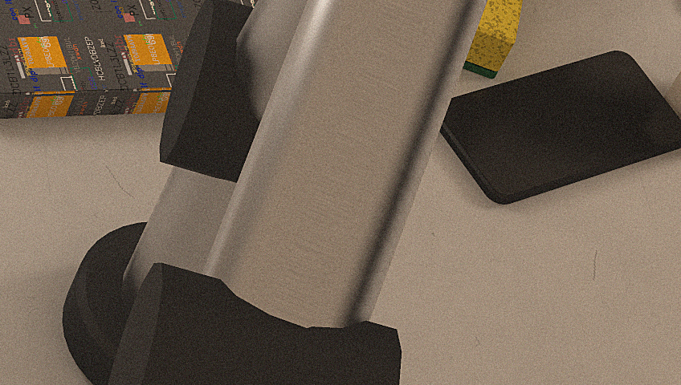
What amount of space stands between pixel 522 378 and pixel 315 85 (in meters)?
0.562

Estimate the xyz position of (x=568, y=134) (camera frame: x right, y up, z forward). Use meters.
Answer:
(0.135, 0.035, 1.701)

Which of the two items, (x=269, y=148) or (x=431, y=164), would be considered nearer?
(x=269, y=148)

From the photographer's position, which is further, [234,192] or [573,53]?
[573,53]

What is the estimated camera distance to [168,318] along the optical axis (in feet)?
3.286

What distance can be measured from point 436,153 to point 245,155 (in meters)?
0.342

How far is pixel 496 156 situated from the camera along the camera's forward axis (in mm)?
1669

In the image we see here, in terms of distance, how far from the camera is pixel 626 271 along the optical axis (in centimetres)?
165.8

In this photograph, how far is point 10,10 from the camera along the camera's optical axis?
159.4cm

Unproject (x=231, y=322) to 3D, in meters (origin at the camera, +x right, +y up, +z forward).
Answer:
(-0.038, -0.046, 1.010)

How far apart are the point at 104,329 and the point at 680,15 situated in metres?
0.524

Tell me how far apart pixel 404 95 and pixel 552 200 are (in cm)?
63.6

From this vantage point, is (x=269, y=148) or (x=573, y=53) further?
(x=573, y=53)

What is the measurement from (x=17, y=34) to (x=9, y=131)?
56mm

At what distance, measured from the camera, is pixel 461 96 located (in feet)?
5.547

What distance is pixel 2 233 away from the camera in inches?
59.84

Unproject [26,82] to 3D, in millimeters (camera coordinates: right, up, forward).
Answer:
(-172, 60, 1564)

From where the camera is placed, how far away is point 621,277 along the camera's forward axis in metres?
1.653

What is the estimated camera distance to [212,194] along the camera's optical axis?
1381 millimetres

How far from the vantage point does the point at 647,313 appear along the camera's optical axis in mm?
1642

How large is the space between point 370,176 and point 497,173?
0.628 metres
